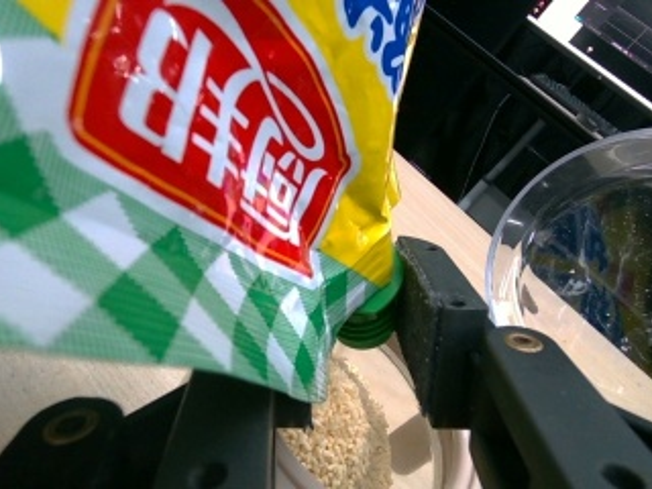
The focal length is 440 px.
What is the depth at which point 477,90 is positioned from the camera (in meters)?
1.861

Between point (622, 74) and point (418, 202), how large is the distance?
4.719 ft

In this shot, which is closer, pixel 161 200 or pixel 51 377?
pixel 161 200

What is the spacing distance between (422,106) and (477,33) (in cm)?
40.9

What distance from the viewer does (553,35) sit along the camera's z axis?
5.045 feet

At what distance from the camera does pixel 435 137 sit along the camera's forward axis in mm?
2027

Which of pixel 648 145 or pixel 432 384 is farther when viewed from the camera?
pixel 648 145

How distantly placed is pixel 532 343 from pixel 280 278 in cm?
4.4

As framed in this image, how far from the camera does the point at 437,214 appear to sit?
0.486 metres

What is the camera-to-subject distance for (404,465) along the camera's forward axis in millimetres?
189

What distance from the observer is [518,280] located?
0.460 ft

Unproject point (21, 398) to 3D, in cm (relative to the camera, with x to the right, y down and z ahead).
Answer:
(-10.8, 5.4, 15.3)

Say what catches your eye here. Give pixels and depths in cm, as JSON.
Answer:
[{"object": "bag", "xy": [141, 153], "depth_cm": 4.3}, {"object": "small green cap", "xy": [371, 324], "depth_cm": 9.8}]

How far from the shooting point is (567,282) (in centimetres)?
13.5

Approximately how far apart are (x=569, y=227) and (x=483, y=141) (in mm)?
1935

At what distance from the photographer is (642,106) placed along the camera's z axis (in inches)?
58.64

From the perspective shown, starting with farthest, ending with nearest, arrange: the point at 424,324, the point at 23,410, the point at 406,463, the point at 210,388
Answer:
the point at 406,463 → the point at 23,410 → the point at 424,324 → the point at 210,388

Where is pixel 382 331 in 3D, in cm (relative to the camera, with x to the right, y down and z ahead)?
(1.3, 2.0, 10.0)
